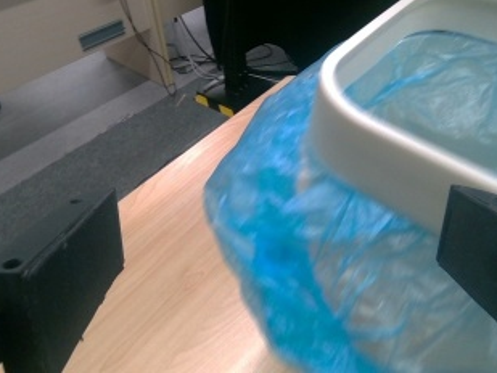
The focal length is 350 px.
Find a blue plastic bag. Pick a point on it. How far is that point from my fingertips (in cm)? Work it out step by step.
Where the fingertips would meet: pixel (271, 203), depth ≈ 11.4 cm
Blue plastic bag: pixel (320, 248), depth ≈ 14.4 cm
Forward = object depth - fingertip depth = 14.4 - 11.4 = 3.0 cm
Right of the fingertips ≈ 2.3 cm
Down from the fingertips ≈ 2.1 cm
Straight-line distance = sqrt(forward^2 + right^2 + down^2) = sqrt(3.0^2 + 2.3^2 + 2.1^2) = 4.3 cm
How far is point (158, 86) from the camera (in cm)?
183.0
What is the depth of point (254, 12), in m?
1.60
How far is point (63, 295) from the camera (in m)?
0.07
